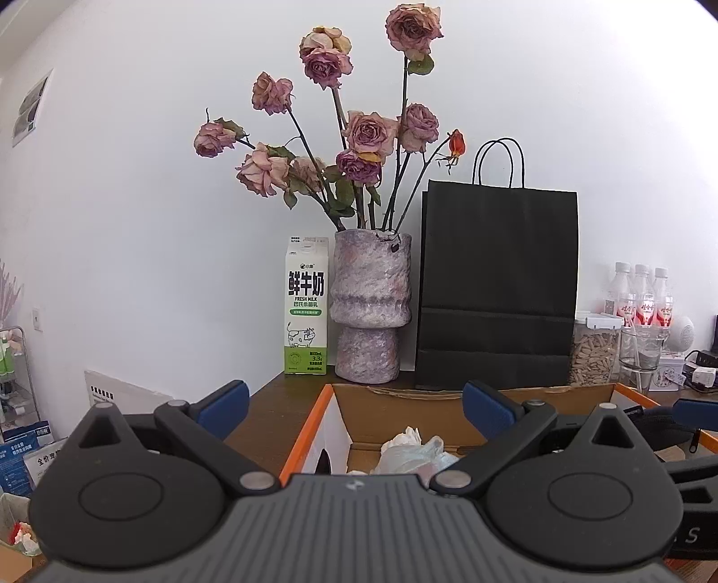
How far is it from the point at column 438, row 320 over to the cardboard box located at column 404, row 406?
0.210m
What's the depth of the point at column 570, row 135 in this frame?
0.521m
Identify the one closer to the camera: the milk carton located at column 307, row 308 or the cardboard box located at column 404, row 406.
the cardboard box
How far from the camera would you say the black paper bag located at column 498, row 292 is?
0.479m
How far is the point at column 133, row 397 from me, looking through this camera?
0.767m
